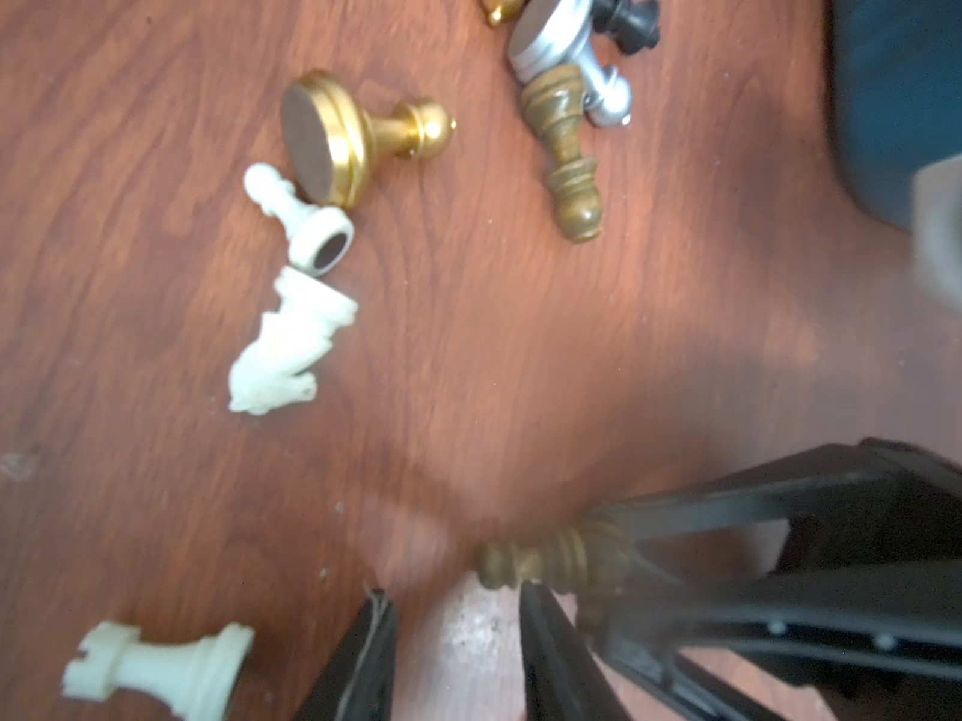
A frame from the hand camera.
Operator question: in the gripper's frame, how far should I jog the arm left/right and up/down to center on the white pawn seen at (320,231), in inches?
It's 1.2 inches left and 2.9 inches up.
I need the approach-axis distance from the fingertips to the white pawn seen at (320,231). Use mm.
Still 26 millimetres.
